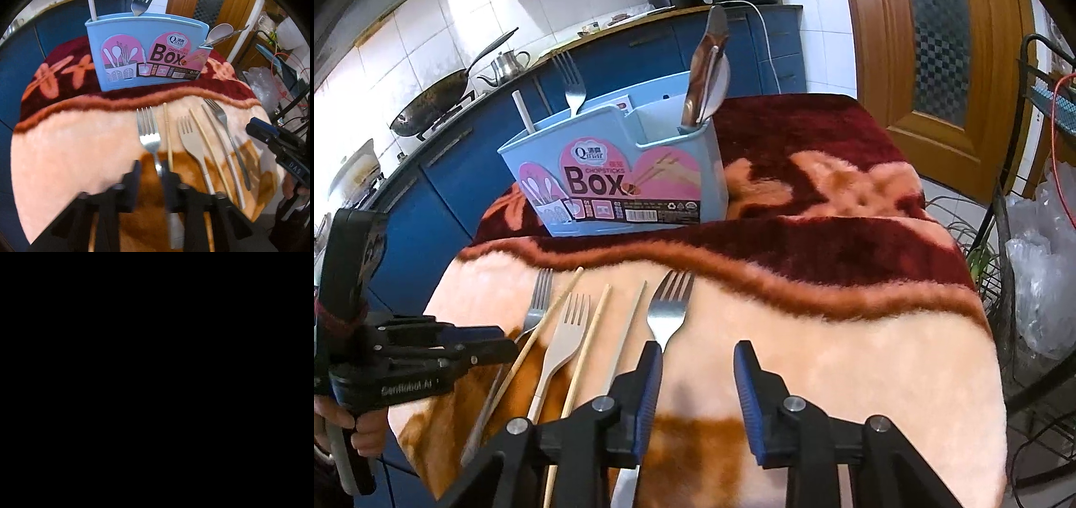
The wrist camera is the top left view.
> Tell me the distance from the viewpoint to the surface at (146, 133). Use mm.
142
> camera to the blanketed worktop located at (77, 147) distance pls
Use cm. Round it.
12
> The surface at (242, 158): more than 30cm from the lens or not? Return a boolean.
false
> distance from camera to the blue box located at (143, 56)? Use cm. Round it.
13
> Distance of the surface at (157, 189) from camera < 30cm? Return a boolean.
true
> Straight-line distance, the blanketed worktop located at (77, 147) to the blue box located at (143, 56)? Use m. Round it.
0.14
